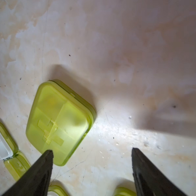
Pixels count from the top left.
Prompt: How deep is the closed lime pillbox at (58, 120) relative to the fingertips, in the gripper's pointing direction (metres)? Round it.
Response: 0.03 m in the pointing direction.

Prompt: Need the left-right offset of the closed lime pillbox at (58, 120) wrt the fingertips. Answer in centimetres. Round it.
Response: Around 4 cm left.

